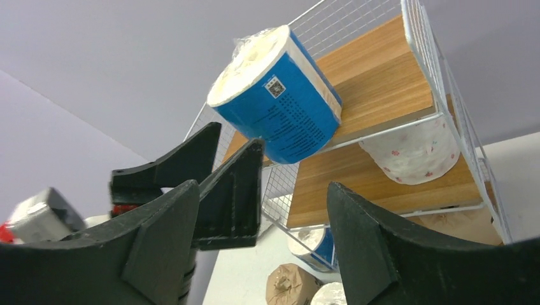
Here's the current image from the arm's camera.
Prompt: Suppose the gripper grabbed at its current spot and missed the pink-dotted white roll seen at <415, 152>; from the camera's view, was the miss to the left or right of the pink-dotted white roll seen at <415, 152>?
Response: left

Prompt: If I drag the pink-dotted white roll seen at <415, 152> straight away from the blue-wrapped paper towel roll seen at <272, 95>, which way does it move in the image, left or right?
Response: right

